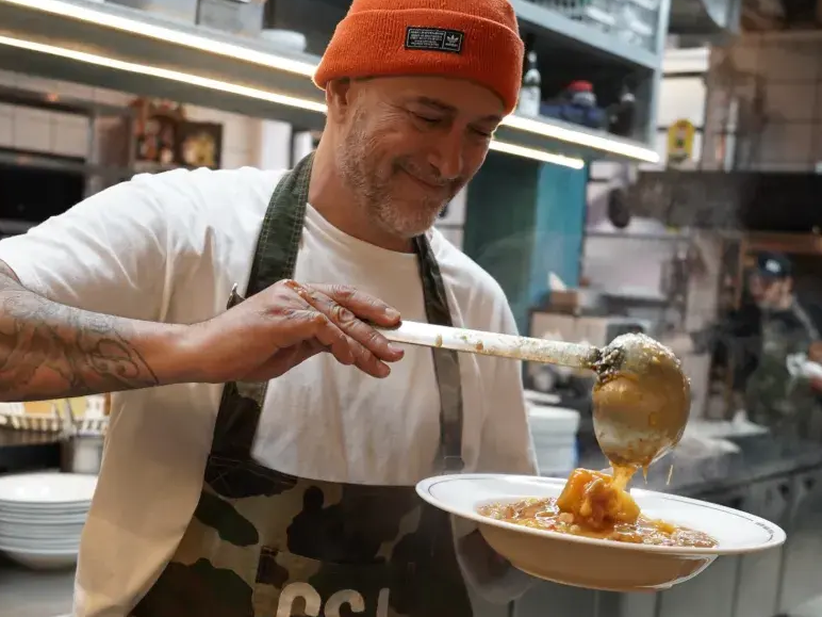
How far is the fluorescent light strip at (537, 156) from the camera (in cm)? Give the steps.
Edges: (489, 144), (584, 165)
True size: about 34.8 cm
Size in pixels = sqrt((584 - 489)^2 + (165 - 144)^2) = 97 px
Focal length: about 1030 px
Depth = focal length * true size / size in pixels = 1030 * 34.8 / 97 = 369.5 cm
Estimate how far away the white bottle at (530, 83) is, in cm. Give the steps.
Edges: (535, 51), (524, 115)
True size: about 20.8 cm
Size in pixels = sqrt((535 - 524)^2 + (115 - 51)^2) = 65 px
Depth = focal length * true size / size in pixels = 1030 * 20.8 / 65 = 329.6 cm
